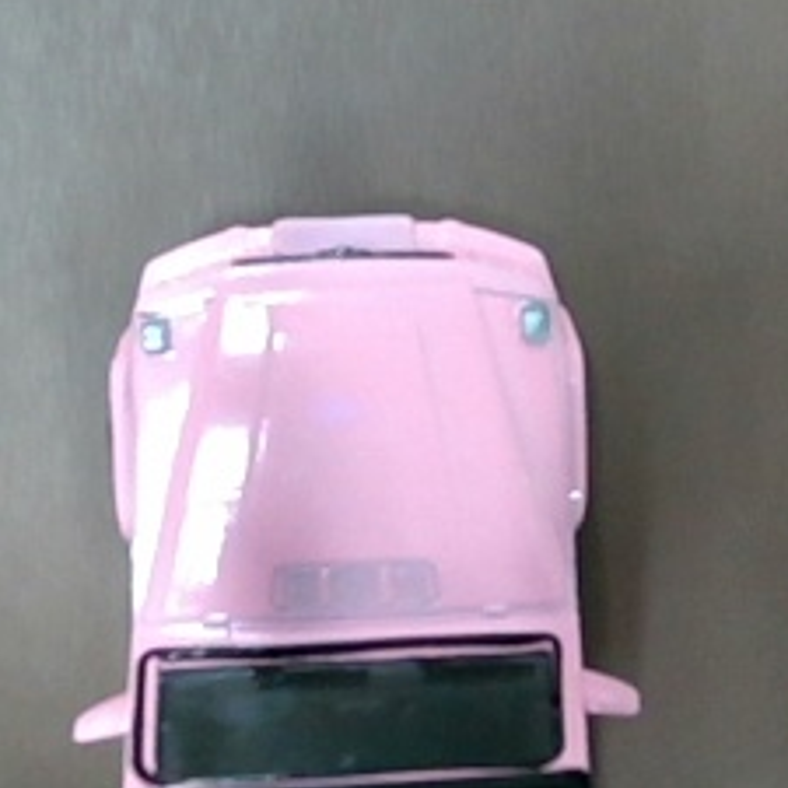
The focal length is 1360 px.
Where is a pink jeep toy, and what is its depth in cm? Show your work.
Position in the image: (351, 432)
Opposite edges: (328, 217), (359, 784)
Span in pixels = √((359 − 328)² + (784 − 217)²) = 568 px
Actual span ≈ 6.0 cm
Distance = focal length × actual span ÷ span in pixels = 1360 × 6.0 ÷ 568 = 14.4 cm
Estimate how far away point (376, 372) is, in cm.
13.9
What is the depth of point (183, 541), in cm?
13.7
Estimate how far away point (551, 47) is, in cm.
16.7
